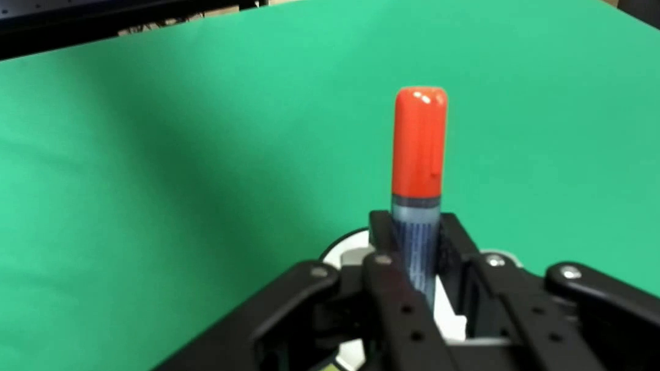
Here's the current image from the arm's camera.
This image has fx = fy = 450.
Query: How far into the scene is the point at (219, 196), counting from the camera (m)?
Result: It's 0.378 metres away.
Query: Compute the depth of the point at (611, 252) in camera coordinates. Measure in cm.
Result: I'd say 39.1 centimetres.
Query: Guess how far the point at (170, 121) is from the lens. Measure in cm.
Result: I'd estimate 41.2 centimetres.
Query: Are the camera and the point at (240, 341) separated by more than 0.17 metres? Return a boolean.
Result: false
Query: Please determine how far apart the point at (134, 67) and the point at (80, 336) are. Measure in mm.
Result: About 256 millimetres apart.
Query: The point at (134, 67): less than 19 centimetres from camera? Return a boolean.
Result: false
